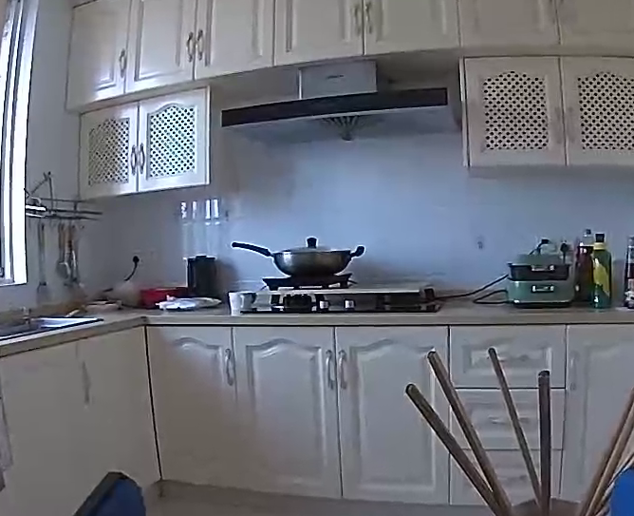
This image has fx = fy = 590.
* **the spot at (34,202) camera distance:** 2.38 m
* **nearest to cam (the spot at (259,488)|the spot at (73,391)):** The spot at (73,391)
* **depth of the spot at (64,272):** 2.55 m
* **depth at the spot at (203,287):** 2.61 m
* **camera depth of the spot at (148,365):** 2.24 m
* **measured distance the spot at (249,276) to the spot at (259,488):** 0.95 m
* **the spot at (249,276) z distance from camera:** 2.63 m
